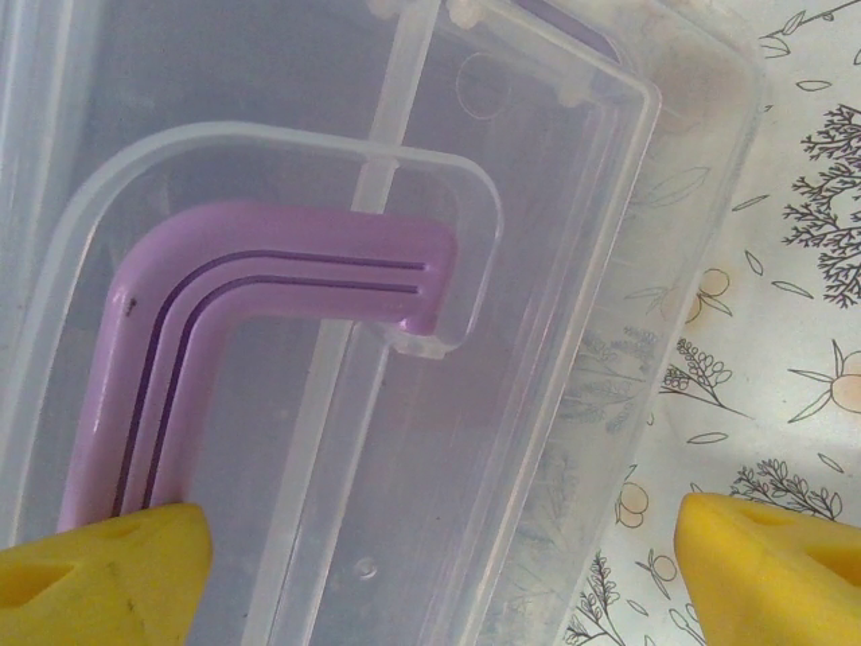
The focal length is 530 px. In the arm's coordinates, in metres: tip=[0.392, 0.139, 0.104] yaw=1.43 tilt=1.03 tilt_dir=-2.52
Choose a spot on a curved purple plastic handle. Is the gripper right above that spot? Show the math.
Curved purple plastic handle: at (222, 265)
Where the gripper would land: (670, 489)
Error right in the image ≈ -0.004 m
Error up in the image ≈ 0.041 m
Image right, in the arm's axes = (cos(yaw), sin(yaw)) = (cos(1.43), sin(1.43)) = (0.140, 0.990)
Image up, in the arm's axes = (-sin(yaw), cos(yaw)) = (-0.990, 0.140)
Move = error right · image right + error up · image up = -0.004 · (0.140, 0.990) + 0.041 · (-0.990, 0.140) = (-0.041, 0.002) m
Goal = tip + move = (0.392, 0.139) + (-0.041, 0.002) = (0.351, 0.141) m
Distance to move = √((-0.041)² + 0.002²) = 0.041 m
Lined up (within 0.02 m)? 0.041 ≥ 0.02, so no
